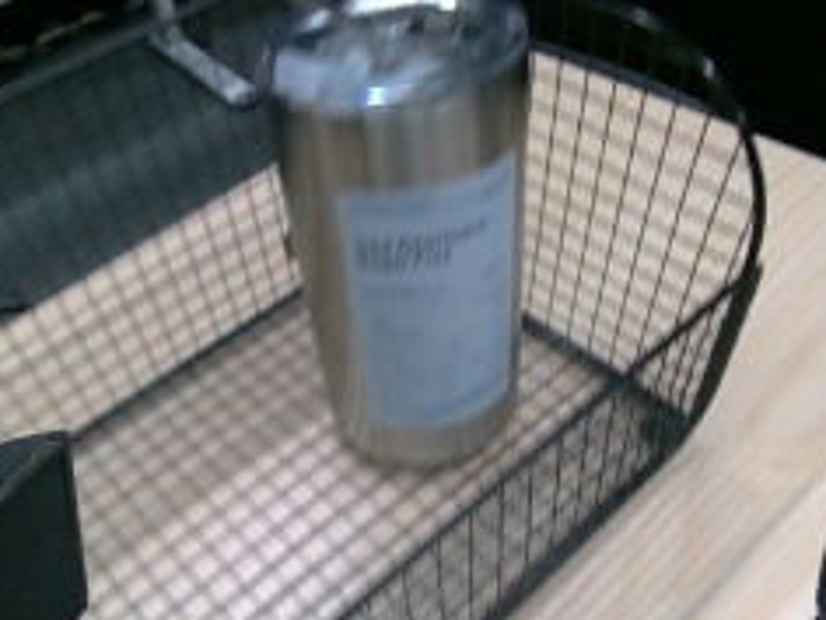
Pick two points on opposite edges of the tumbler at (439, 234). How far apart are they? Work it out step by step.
Physical size ~ 7.7 cm
Edges: (295, 234), (519, 234)
Size in the image = 519 - 295 = 224 px
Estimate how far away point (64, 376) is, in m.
0.403
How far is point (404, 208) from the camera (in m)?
0.232
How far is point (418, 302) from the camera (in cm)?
26.1
